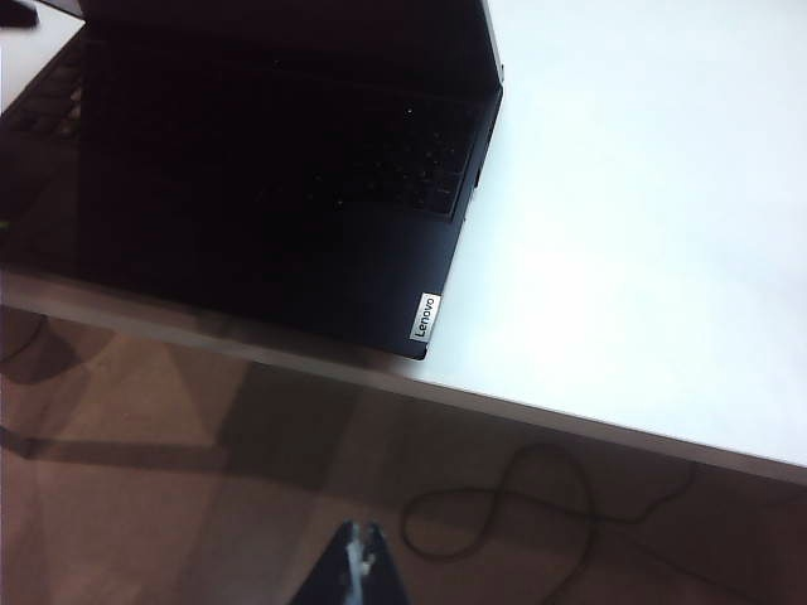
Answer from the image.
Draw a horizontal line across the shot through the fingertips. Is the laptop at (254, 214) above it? Yes.
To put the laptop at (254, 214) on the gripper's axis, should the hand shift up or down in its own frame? It's down in the gripper's frame.
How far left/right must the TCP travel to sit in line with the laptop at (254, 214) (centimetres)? Estimate: 9.8 centimetres to the left.
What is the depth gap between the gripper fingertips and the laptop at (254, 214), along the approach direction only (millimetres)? That'd be 281 millimetres.
